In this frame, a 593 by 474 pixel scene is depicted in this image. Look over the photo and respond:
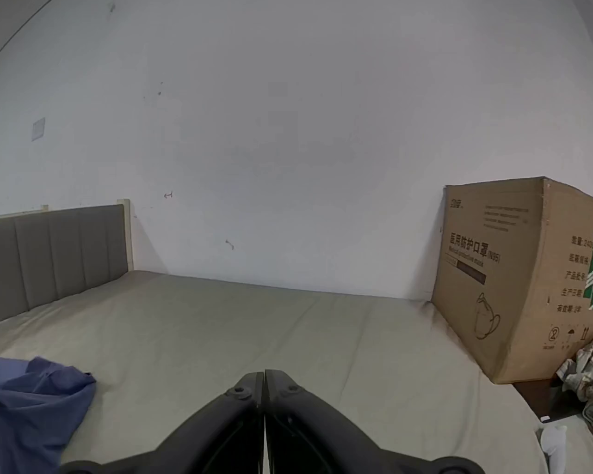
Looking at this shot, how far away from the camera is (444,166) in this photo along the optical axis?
98.1cm

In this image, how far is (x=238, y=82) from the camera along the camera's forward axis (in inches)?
41.56

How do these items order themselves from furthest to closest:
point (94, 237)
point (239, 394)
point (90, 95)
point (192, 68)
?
point (90, 95)
point (192, 68)
point (94, 237)
point (239, 394)

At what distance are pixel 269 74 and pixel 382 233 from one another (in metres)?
0.85

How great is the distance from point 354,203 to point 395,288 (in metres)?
0.41

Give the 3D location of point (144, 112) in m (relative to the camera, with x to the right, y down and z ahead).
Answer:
(-0.781, -0.682, 1.140)

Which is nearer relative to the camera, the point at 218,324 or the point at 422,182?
the point at 218,324

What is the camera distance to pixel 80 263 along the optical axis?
0.87 meters

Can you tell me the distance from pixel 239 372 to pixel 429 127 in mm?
1117

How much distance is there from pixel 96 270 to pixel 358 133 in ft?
4.28

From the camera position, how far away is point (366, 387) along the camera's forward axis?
0.49 metres

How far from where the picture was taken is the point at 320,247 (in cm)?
110.6

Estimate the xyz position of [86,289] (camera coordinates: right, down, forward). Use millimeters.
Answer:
(-935, 220, 902)

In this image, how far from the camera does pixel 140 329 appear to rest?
25.25 inches

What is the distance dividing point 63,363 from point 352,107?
4.259 ft

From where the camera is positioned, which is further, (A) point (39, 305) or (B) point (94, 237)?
(B) point (94, 237)

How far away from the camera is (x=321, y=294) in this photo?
3.489 ft

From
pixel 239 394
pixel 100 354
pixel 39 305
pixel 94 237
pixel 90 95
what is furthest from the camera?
pixel 90 95

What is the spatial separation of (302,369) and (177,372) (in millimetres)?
283

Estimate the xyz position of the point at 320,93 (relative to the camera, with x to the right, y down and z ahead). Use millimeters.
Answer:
(112, -609, 1016)

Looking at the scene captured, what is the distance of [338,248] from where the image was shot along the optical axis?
1.10 meters

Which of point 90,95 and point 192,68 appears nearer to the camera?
point 192,68

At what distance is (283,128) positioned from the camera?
106.1 cm
